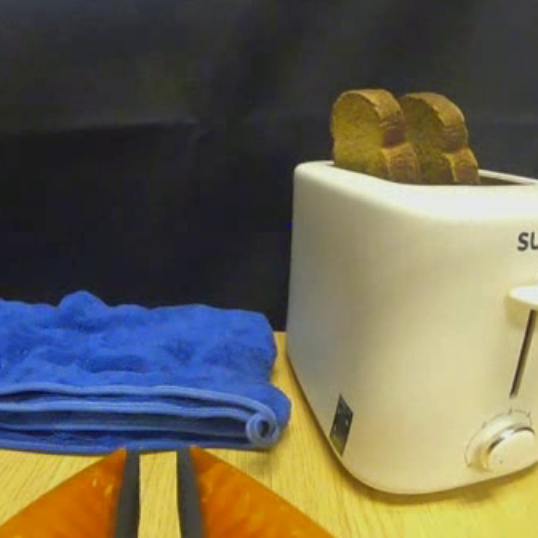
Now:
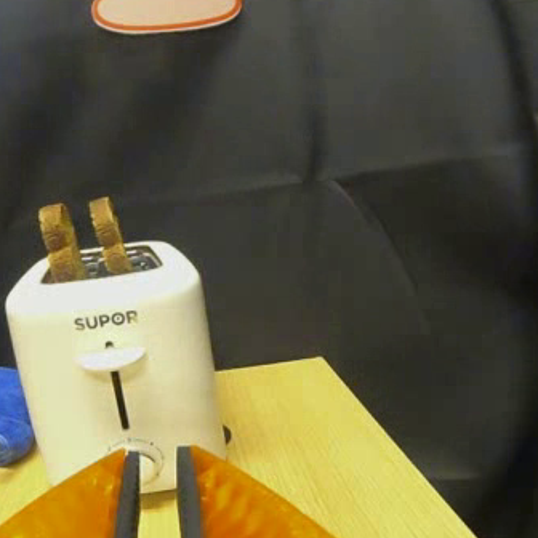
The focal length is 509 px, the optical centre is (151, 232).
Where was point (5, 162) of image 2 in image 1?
[244, 44]
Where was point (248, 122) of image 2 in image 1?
[516, 52]
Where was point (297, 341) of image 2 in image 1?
hidden
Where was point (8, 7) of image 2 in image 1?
out of view
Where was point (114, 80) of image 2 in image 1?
out of view
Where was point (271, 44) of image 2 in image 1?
out of view
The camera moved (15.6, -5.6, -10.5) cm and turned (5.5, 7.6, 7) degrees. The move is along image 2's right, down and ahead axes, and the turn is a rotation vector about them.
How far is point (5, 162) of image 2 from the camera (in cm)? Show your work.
In image 1: (244, 44)
Lens distortion: too large to triangulate
Depth by eye ≈ 49.5 cm
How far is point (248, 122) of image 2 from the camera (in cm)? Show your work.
In image 1: (516, 52)
Lens distortion: too large to triangulate
Depth by eye ≈ 50.8 cm
